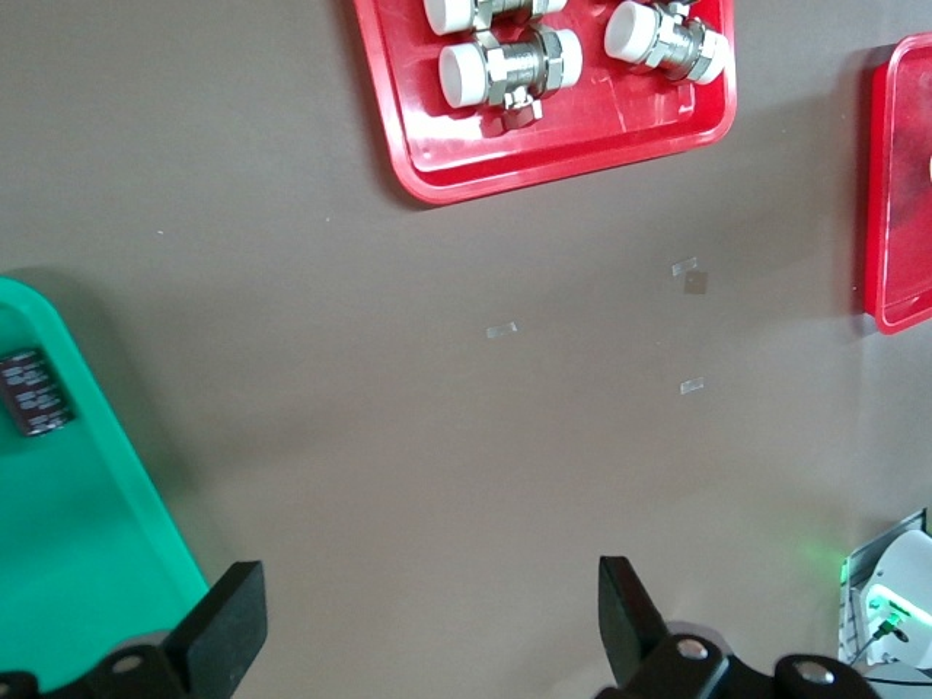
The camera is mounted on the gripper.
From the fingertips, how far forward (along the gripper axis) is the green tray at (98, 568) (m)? Roughly 0.227 m.
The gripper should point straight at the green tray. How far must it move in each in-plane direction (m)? Left by 0.257 m and down by 0.111 m.
